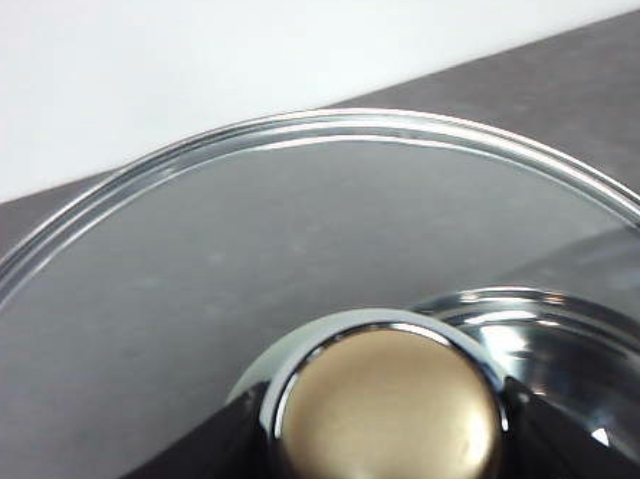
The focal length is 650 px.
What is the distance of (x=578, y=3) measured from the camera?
32.85 inches

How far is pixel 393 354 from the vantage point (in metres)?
0.107

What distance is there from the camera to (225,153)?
0.593 feet

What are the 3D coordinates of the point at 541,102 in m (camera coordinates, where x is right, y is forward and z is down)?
(0.266, 0.773, -0.165)

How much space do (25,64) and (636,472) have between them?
720 mm

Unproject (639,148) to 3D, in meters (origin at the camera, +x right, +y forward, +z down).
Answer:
(0.343, 0.679, -0.098)

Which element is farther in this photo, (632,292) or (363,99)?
(363,99)

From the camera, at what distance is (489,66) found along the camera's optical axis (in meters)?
0.854

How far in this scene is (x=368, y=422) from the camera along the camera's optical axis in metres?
0.102

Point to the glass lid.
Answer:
(203,252)

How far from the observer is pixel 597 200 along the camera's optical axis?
17.5 centimetres

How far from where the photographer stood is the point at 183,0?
698 mm

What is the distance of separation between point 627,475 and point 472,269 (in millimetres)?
501

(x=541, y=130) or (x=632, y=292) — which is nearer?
(x=632, y=292)

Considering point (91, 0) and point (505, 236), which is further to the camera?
point (91, 0)

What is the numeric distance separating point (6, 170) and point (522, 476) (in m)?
0.755

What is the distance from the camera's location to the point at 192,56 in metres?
0.736

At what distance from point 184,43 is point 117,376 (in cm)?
36.4
